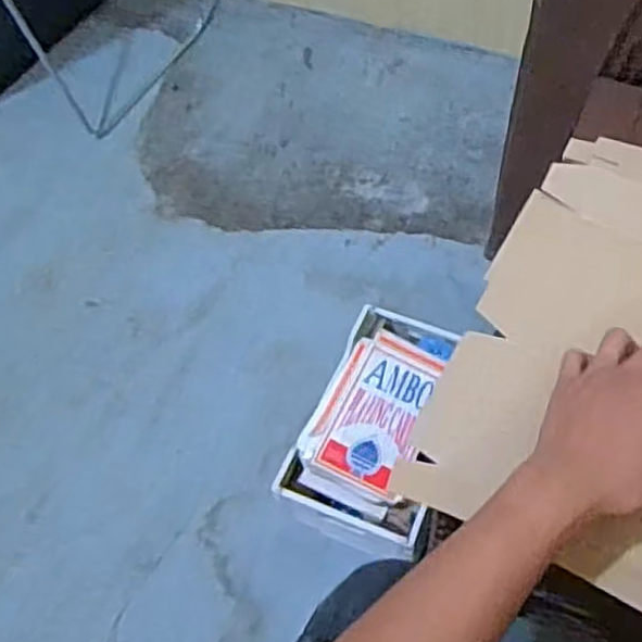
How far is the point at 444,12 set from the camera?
166.6cm

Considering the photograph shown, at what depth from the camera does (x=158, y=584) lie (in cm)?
119.5

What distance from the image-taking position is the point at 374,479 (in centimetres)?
107.6

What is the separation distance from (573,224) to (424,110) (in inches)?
39.04

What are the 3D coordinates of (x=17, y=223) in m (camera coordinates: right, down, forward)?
(-0.565, -0.201, 1.607)

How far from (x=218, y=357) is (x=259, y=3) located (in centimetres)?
92.6

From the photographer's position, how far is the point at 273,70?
1678 mm

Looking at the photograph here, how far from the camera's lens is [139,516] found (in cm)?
124.5

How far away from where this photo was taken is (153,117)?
1.655m

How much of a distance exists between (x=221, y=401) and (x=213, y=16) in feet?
3.183

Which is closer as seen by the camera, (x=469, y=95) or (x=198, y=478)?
(x=198, y=478)

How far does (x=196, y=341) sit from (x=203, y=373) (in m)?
0.060

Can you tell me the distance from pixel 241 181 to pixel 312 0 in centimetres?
55.9

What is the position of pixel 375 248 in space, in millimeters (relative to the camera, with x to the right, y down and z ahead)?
(102, -136, 1414)

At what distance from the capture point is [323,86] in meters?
1.622

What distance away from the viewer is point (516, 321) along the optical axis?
1.969 feet

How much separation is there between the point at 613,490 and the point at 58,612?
0.943 meters

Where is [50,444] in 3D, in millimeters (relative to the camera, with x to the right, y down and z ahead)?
(-393, 172, 1322)

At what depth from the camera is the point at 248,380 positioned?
135.4cm
